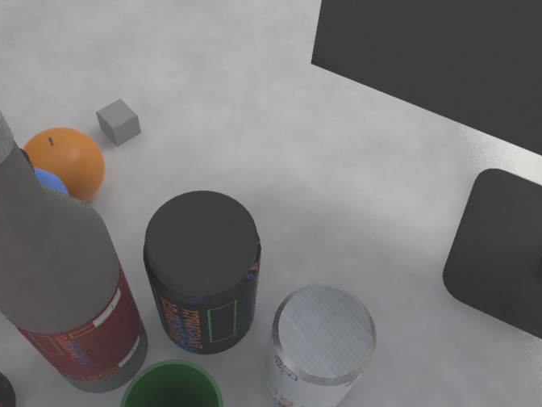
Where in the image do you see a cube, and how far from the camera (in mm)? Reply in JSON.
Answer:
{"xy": [118, 122], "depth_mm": 570}

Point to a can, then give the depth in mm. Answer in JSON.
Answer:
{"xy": [318, 346], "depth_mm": 378}

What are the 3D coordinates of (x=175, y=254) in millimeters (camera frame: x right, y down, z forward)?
(-65, 35, 372)

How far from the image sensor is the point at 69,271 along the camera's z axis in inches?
11.67

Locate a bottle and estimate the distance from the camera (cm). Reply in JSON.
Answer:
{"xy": [39, 250], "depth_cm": 28.0}

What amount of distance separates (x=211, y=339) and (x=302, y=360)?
9.8 centimetres

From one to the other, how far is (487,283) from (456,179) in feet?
0.42

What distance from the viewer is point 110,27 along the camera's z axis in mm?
688

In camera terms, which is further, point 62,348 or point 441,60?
point 441,60

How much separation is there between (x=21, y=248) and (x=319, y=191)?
35.3 cm

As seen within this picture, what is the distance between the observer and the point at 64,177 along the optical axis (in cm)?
49.6

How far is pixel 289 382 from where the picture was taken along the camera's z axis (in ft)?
1.29

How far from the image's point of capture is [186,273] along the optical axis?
36.6 cm

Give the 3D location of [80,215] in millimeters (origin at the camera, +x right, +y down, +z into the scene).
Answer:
(-106, 7, 305)

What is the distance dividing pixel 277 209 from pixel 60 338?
0.27m

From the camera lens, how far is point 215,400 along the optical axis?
373 mm

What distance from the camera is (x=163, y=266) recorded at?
0.37m

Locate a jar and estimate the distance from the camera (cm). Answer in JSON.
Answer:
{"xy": [203, 270], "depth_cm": 36.8}

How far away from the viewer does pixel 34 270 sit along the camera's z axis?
0.28 metres
